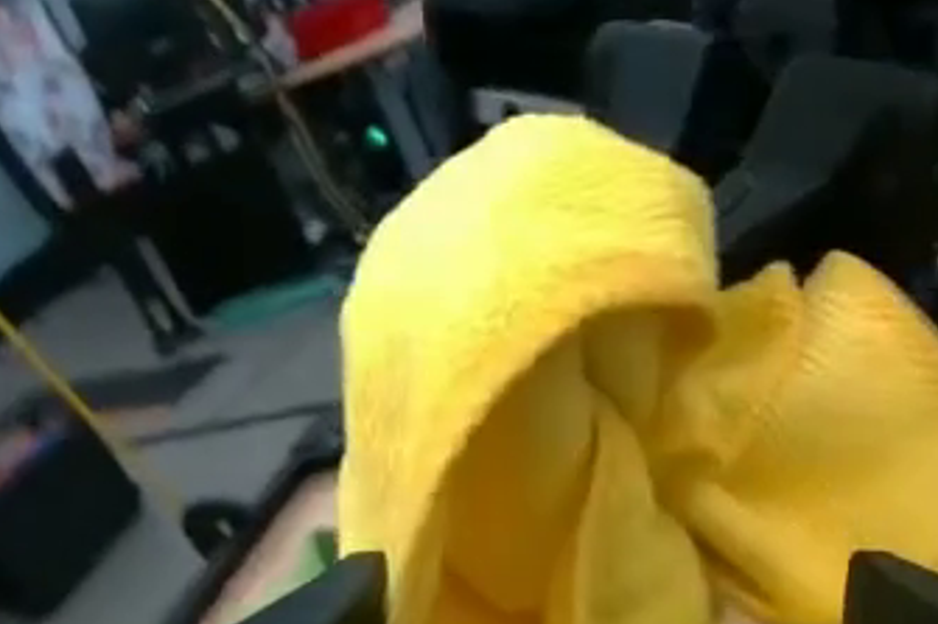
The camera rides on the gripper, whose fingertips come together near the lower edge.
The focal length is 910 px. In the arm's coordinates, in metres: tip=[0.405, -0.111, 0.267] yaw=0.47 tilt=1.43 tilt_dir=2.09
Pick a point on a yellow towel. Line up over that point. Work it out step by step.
Yellow towel: pixel (642, 437)
Spot straight below the gripper: (626, 604)
Offset right in the image ≈ 0.007 m
Offset up in the image ≈ 0.020 m
Image right, in the arm's axes = (cos(yaw), sin(yaw)) = (cos(0.47), sin(0.47)) = (0.892, 0.453)
Image up, in the arm's axes = (-sin(yaw), cos(yaw)) = (-0.453, 0.892)
Move = offset right · image right + offset up · image up = 0.007 · (0.892, 0.453) + 0.020 · (-0.453, 0.892) = (-0.003, 0.021) m
Target = tip + move = (0.405, -0.111) + (-0.003, 0.021) = (0.402, -0.090) m
Length of the move = √((-0.003)² + 0.021²) = 0.021 m
Lined up to begin with (within 0.02 m)? 0.021 ≥ 0.02, so no
